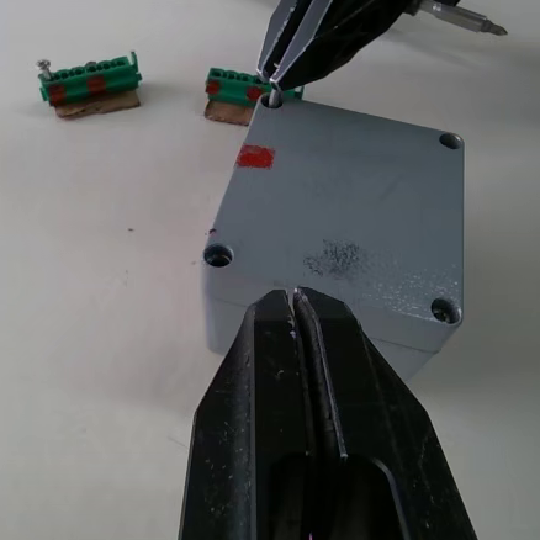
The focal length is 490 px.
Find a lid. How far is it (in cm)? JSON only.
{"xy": [343, 207], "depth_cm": 14.6}
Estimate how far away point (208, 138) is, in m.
0.241
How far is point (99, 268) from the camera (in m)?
0.195
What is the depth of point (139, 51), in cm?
27.5
